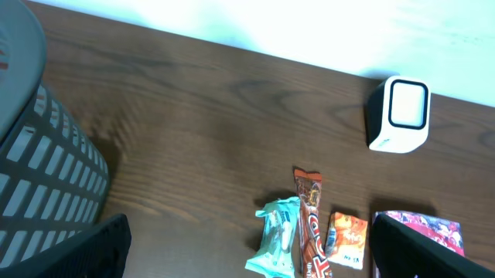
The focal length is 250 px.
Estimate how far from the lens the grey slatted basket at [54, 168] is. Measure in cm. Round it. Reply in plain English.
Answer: The grey slatted basket at [54, 168] has a depth from the camera of 23 cm.
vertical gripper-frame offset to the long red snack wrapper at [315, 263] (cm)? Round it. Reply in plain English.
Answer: In tool coordinates, the vertical delta from the gripper's pointing axis to the long red snack wrapper at [315, 263] is 25 cm down.
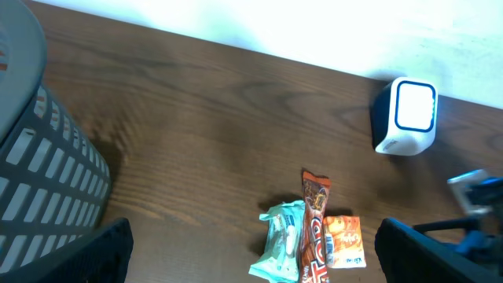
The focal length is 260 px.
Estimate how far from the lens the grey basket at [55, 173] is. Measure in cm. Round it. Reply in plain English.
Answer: The grey basket at [55, 173] has a depth from the camera of 23 cm.
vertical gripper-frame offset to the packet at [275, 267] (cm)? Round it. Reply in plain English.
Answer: In tool coordinates, the vertical delta from the gripper's pointing axis to the packet at [275, 267] is 24 cm down.
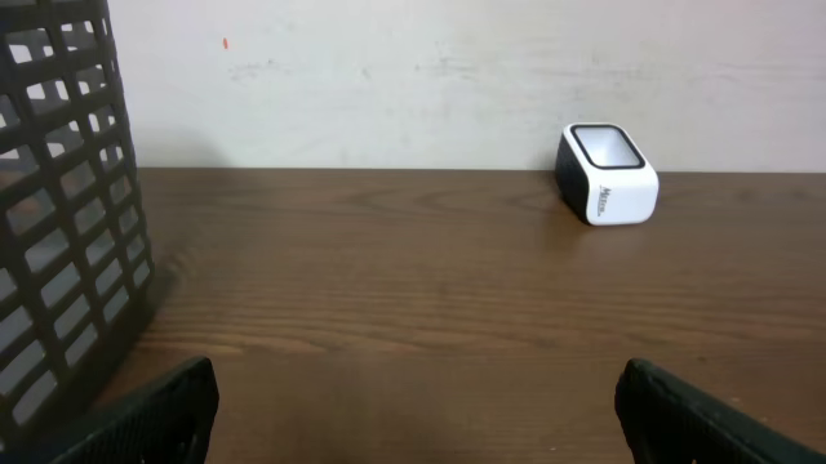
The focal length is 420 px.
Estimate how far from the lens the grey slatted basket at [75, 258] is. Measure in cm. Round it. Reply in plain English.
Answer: The grey slatted basket at [75, 258] has a depth from the camera of 24 cm.
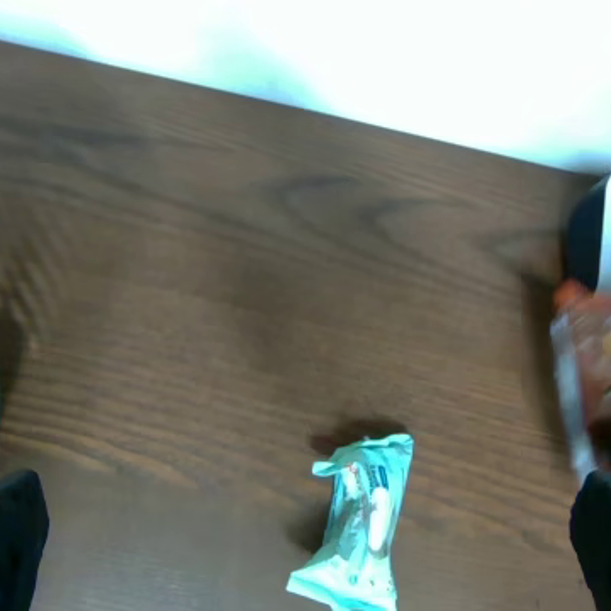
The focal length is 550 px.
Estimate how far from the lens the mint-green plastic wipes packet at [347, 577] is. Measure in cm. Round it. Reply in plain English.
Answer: The mint-green plastic wipes packet at [347, 577] has a depth from the camera of 35 cm.
